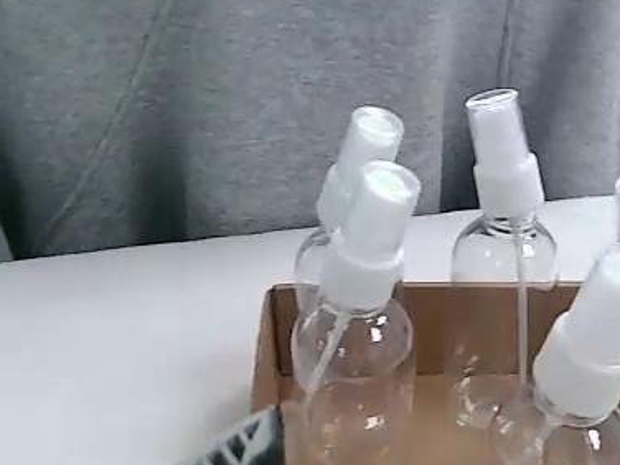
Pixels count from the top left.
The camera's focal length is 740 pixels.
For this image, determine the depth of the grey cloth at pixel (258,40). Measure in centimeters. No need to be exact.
I'd say 47 cm.
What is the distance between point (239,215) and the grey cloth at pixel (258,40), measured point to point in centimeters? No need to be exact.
Somewhere around 13 cm.
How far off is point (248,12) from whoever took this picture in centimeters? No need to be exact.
Point (248,12) sits about 46 cm away.
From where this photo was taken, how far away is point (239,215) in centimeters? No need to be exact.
That's 55 cm.
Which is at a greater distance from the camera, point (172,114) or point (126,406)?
Point (172,114) is farther.
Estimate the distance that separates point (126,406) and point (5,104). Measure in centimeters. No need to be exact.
About 24 cm apart.
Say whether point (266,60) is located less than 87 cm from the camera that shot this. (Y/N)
Y
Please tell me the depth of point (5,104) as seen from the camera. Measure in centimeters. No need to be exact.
Around 52 cm.
